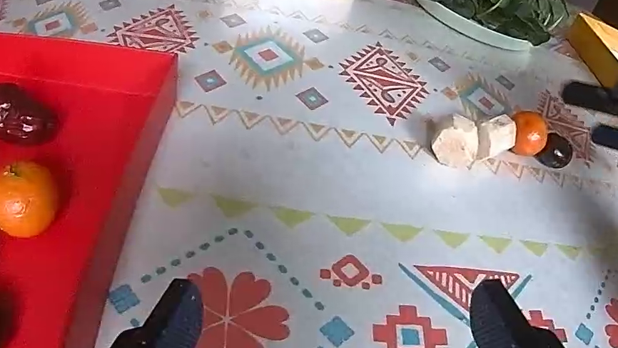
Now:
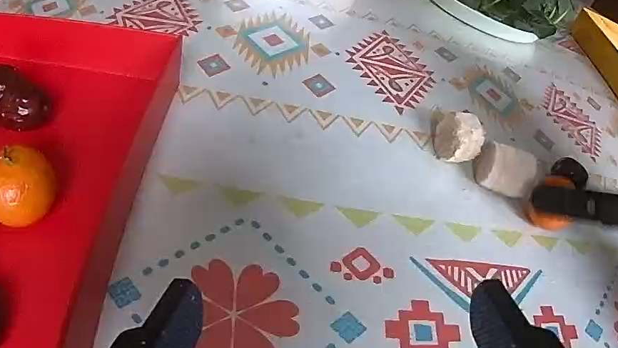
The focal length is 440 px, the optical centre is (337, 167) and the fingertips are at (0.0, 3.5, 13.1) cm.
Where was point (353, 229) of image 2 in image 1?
[343, 237]
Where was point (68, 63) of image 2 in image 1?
[70, 81]
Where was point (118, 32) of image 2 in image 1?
[117, 50]
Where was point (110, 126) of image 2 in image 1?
[110, 141]
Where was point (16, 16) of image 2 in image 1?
[20, 36]
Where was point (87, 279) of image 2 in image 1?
[88, 286]
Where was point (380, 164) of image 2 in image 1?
[371, 174]
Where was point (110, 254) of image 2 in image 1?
[111, 263]
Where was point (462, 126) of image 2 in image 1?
[454, 135]
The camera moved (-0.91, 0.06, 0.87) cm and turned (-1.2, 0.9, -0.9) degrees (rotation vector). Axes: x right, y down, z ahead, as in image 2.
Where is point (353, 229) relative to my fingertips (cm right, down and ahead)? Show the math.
Match in image 1: (343, 237)
Lens distortion: small
Without the rotation = (343, 237) rotated by (1.2, -0.9, 0.9) degrees = (335, 228)
Shift in x = 335 − 353 = -18 px
Pixels from centre = 335 − 337 = -2 px
Depth = (focal length × move right − pixels from centre × move ahead) / shift = (440 × (-0.91) − (-2) × 0.87) / (-18) = (-400.4 − (-1.74)) / (-18) = -398.66 / (-18) = 22.1 cm
Right of the camera = (x − centre x) × depth / focal length = (353 − 337) × 22.1 / 440 = 0.8 cm
Down from the camera = (y − centre y) × depth / focal length = (229 − 167) × 22.1 / 440 = 3.1 cm
Offset = (right, down, depth) − fingertips = (0.8, 3.1, 22.1) − (0.0, 3.5, 13.1) = (0.8, -0.4, 9.0) cm
Would the fingertips close on that exact spot? no
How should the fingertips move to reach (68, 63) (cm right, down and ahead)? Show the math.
Match in image 1: (70, 81)
Lens distortion: too large to triangulate
Estimated depth ≈ 22.7 cm
Right of the camera ≈ -16.4 cm
Down from the camera ≈ -6.4 cm
Offset = (right, down, depth) − fingertips = (-16.4, -6.4, 22.7) − (0.0, 3.5, 13.1) = (-16.4, -9.9, 9.6) cm
Would the fingertips close on that exact spot? no
